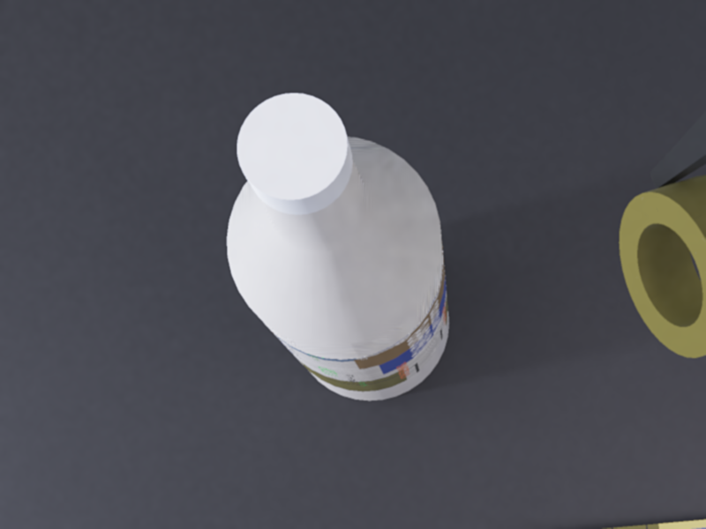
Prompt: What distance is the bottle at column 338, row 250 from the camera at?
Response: 42.9 centimeters

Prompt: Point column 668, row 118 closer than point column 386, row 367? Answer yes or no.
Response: no

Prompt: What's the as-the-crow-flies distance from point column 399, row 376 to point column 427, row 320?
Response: 7.4 centimeters

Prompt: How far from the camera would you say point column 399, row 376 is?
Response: 59.2 centimeters

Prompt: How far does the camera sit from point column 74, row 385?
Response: 66.9 centimeters

